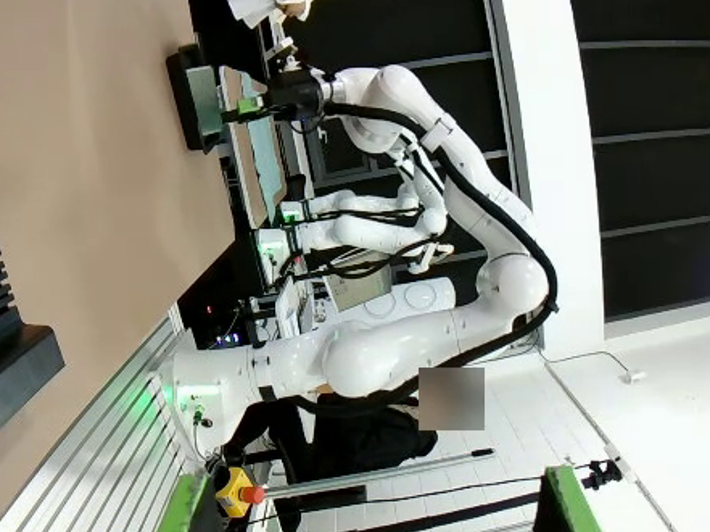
Comparing how far point (561, 241) and point (214, 465) are from the camera, the nearer is point (214, 465).
Point (667, 23) sits deeper in the scene than point (132, 213), by 4.1 metres.
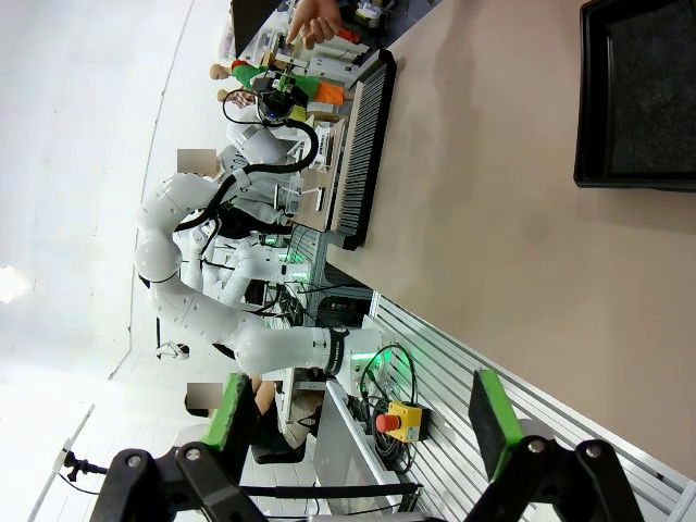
Comparing how far point (113, 423) and point (319, 309) are from the camera, the nearer is point (319, 309).
Point (38, 270) sits deeper in the scene than point (353, 250), by 3.3 metres.
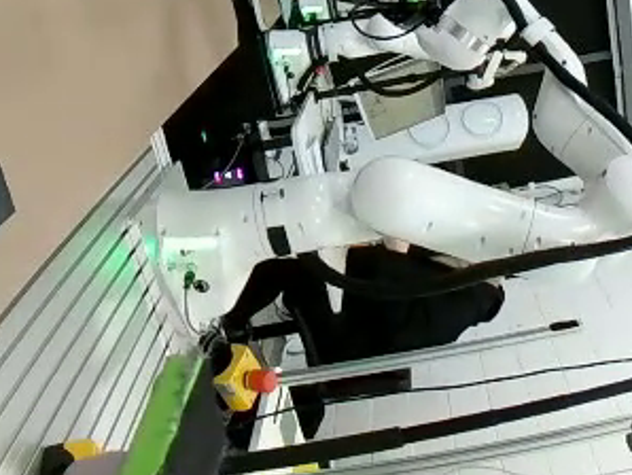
Comparing how far point (15, 100) and point (533, 382) are from the camera, the nearer is point (15, 100).
